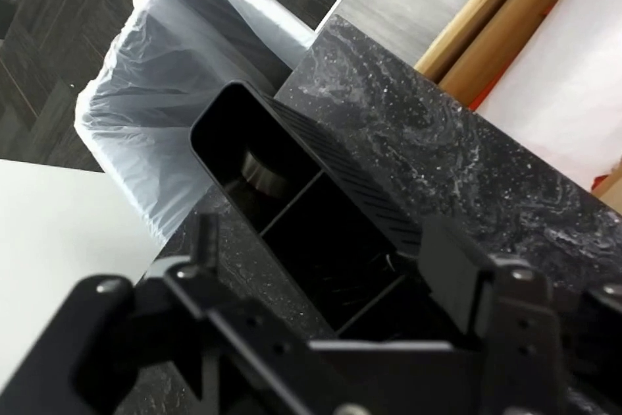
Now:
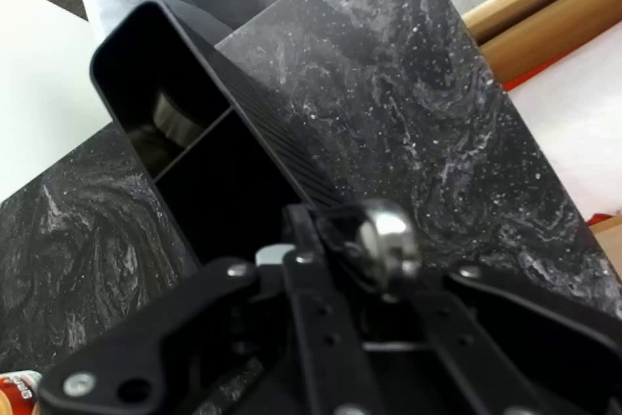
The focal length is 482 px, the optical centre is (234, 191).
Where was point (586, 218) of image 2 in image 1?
[587, 185]
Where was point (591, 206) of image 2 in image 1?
[588, 173]
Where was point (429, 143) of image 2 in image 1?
[434, 171]
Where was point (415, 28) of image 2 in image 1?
[385, 89]
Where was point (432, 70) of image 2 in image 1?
[412, 115]
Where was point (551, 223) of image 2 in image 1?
[556, 198]
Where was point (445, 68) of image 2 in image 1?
[421, 111]
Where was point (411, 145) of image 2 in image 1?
[421, 177]
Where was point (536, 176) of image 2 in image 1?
[528, 166]
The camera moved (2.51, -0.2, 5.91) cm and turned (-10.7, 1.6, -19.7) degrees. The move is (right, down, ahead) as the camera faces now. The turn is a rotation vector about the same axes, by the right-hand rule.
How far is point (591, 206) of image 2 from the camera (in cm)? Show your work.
In image 1: (588, 173)
Lens distortion: small
Corrected for the turn = (588, 173) rotated by (10.7, -1.6, 19.7) degrees = (569, 202)
Disparity in x = 569 - 591 = -22 px
Pixels from centre = 569 - 234 = 335 px
Depth = (focal length × move right - pixels from centre × move ahead) / disparity = (482 × 2.51 - 335 × 5.91) / (-22) = (1209.82 - 1979.85) / (-22) = -770.03 / (-22) = 35.0 cm
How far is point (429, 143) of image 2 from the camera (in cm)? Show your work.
In image 1: (434, 171)
Lens distortion: small
Corrected for the turn = (434, 171) rotated by (10.7, -1.6, 19.7) degrees = (431, 149)
Disparity in y = 149 - 143 = 6 px, too small to triangulate
Depth by eye ≈ 28.9 cm
